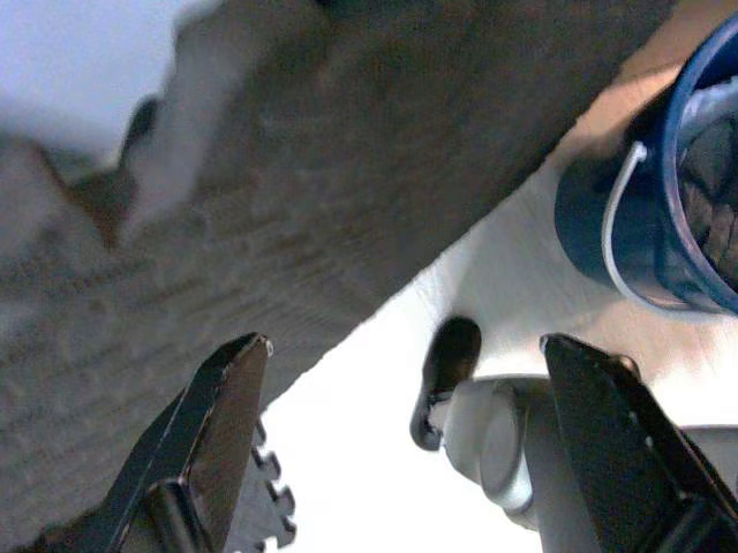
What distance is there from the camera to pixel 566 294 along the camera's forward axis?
655mm

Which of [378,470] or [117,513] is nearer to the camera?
[117,513]

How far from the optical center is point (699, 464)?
69 millimetres

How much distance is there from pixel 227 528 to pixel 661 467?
0.236 ft

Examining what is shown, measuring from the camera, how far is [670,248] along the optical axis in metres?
0.423

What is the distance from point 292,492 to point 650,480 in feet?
2.172

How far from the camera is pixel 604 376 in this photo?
8.6 centimetres

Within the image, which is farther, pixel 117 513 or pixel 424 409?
pixel 424 409

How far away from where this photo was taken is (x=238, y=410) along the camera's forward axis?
0.291 ft

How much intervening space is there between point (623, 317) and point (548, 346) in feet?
2.042

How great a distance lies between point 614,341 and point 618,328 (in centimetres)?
1.9

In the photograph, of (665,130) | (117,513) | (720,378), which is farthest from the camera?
(720,378)

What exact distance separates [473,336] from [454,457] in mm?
296

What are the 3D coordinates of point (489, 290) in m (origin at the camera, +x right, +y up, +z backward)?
(0.164, -0.023, -0.653)

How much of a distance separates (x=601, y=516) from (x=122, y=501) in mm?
78

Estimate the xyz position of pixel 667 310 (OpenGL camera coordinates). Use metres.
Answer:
(0.327, -0.040, -0.516)

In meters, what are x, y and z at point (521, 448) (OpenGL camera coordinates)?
(0.091, -0.106, -0.283)

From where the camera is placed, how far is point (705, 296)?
42.9cm

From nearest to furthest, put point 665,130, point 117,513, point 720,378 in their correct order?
point 117,513 → point 665,130 → point 720,378

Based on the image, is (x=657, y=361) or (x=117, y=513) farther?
(x=657, y=361)

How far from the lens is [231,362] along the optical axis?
9.1cm

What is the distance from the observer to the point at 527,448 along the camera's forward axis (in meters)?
0.276

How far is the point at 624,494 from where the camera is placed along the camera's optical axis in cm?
7.7
